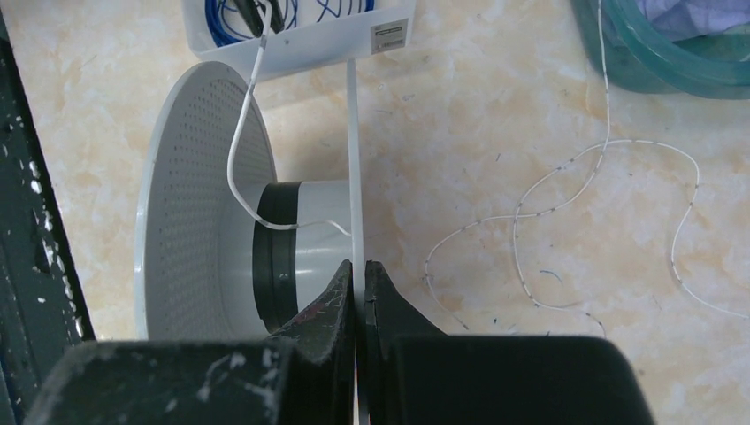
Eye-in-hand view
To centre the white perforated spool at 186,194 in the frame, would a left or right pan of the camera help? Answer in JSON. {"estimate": "left"}
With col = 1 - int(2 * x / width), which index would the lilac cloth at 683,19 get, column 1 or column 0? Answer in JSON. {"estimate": "column 0"}
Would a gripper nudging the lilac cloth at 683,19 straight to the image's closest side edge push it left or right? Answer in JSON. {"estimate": "right"}
